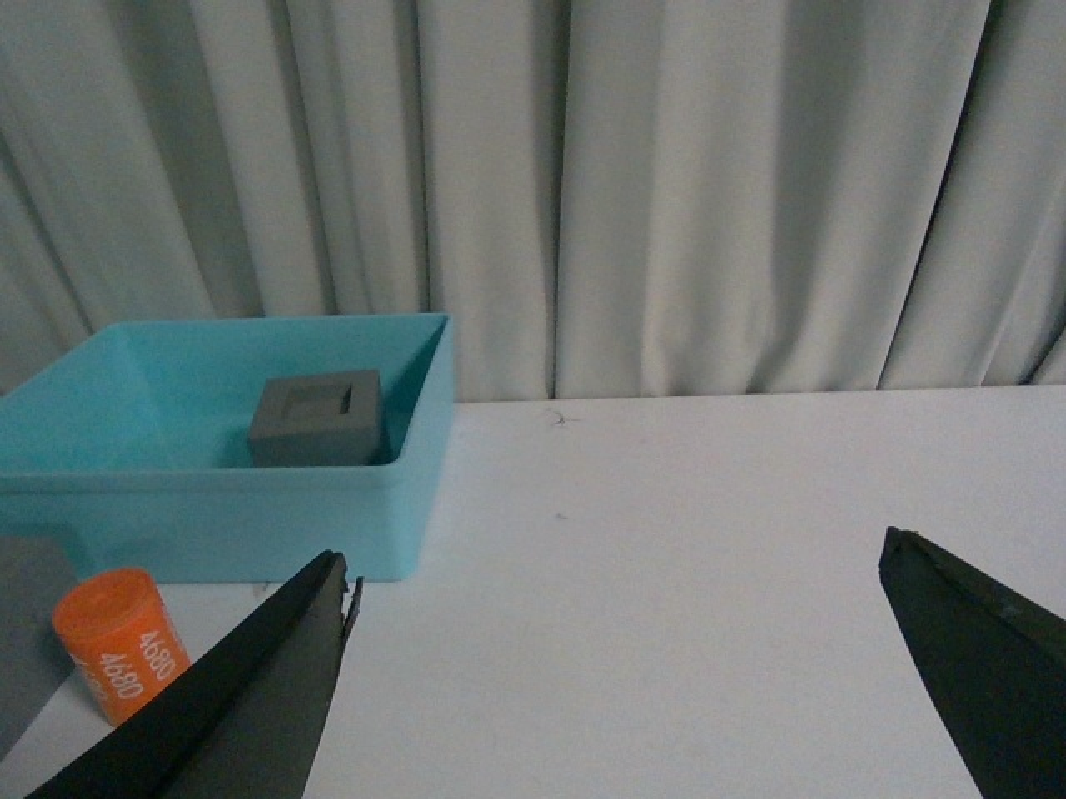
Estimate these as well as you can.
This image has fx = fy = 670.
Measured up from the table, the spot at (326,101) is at 11.4 inches.
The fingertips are 10.9 inches off the table.
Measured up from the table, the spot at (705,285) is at 4.7 inches.
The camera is 13.7 inches above the table.
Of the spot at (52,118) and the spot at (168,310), the spot at (52,118) is higher.
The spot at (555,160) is 9.3 inches above the table.
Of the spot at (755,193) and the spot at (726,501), the spot at (726,501) is lower.
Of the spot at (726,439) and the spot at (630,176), the spot at (726,439) is lower.
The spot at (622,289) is 4.9 inches above the table.
